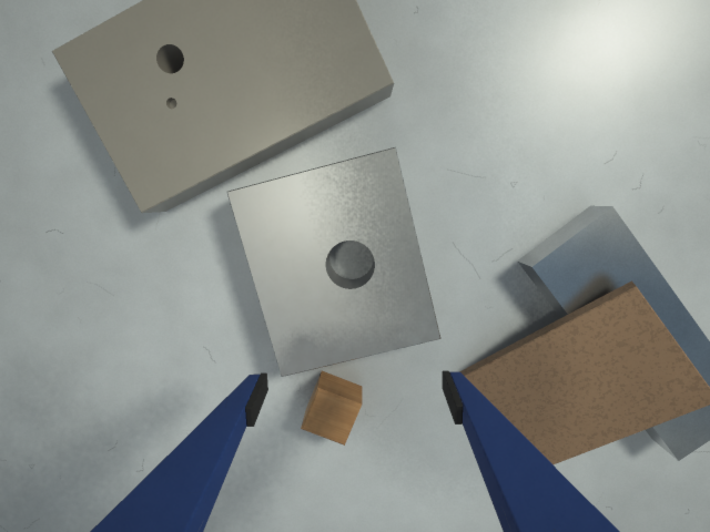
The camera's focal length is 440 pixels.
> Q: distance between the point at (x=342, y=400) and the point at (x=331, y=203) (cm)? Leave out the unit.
10.3
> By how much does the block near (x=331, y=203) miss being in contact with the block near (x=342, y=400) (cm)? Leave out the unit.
1.1
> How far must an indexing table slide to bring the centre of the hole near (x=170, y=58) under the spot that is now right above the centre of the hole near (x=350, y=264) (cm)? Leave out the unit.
12.8
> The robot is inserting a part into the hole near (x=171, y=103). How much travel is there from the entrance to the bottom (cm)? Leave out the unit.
0.4
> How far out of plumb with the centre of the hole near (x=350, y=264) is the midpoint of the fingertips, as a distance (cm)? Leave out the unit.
3.4
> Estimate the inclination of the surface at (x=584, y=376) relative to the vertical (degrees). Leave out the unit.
72
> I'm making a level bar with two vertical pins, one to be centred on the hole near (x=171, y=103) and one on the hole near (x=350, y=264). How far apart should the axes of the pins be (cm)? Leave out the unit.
11.4
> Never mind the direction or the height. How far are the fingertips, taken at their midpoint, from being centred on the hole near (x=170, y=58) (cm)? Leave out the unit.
15.7
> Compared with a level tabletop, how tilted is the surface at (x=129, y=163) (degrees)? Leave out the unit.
0
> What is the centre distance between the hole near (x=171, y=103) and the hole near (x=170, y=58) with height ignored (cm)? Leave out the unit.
2.0
